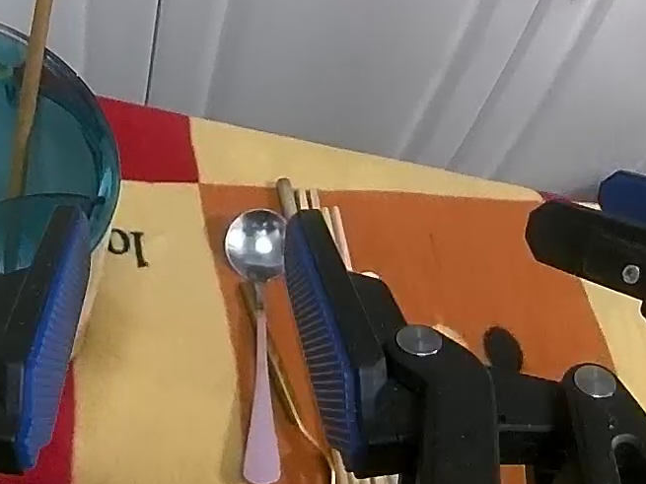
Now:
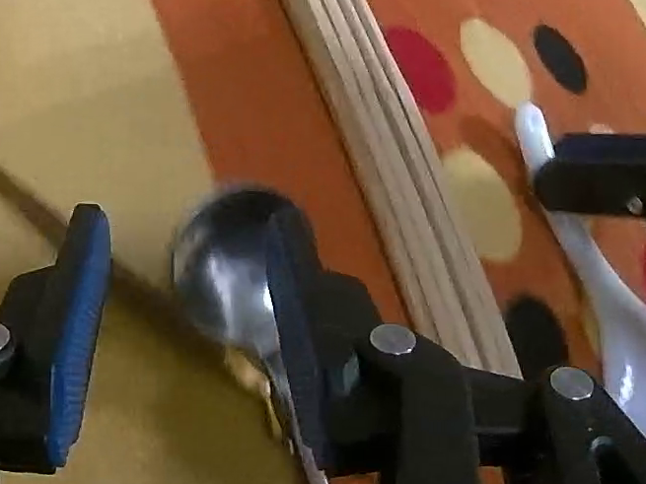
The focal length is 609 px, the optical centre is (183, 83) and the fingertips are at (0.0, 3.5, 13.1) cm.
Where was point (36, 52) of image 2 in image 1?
[151, 326]
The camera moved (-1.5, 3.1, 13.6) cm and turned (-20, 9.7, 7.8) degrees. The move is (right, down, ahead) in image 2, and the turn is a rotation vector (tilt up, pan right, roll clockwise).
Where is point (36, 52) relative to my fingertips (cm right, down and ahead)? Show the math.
In image 1: (151, 326)
Lens distortion: too large to triangulate
Depth by eye ≈ 18.6 cm
Right of the camera = (x − centre x) × depth / focal length = (36 − 183) × 18.6 / 609 = -4.5 cm
Down from the camera = (y − centre y) × depth / focal length = (52 − 83) × 18.6 / 609 = -0.9 cm
Offset = (right, down, depth) − fingertips = (-4.5, -0.9, 18.6) − (0.0, 3.5, 13.1) = (-4.5, -4.4, 5.5) cm
Between the fingers? no
